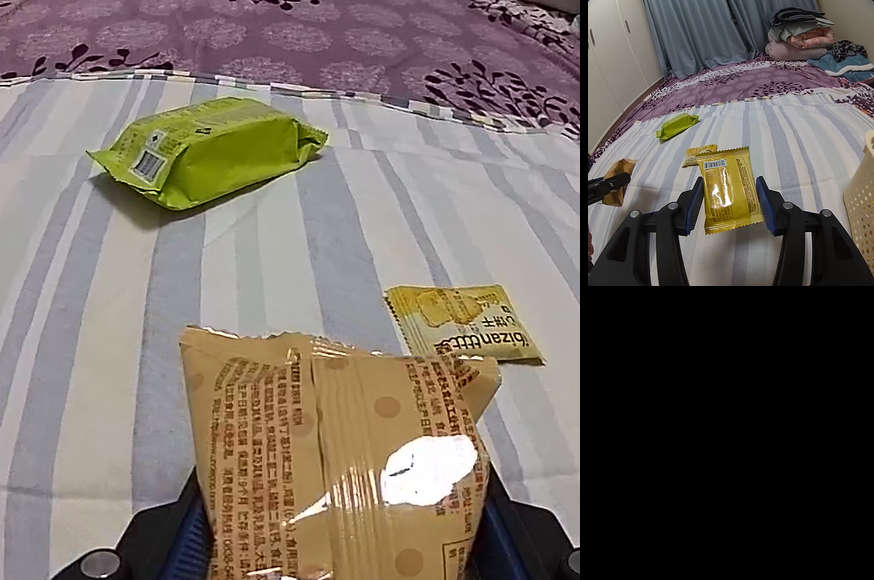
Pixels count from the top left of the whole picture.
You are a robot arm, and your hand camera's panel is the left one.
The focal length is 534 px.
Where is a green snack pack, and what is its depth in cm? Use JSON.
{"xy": [208, 156], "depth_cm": 29.5}
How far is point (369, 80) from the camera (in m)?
0.61
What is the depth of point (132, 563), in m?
0.08
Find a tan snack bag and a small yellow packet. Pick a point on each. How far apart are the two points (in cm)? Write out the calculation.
Tan snack bag: pixel (338, 541), depth ≈ 8.8 cm
Small yellow packet: pixel (467, 329), depth ≈ 25.1 cm
Difference in the image plane ≈ 7.2 cm
Depth difference = 25.1 − 8.8 = 16.3 cm
Distance = √(difference in the image plane² + depth difference²) = √(7.2² + 16.3²) = 17.8 cm
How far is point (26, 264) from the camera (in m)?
0.25
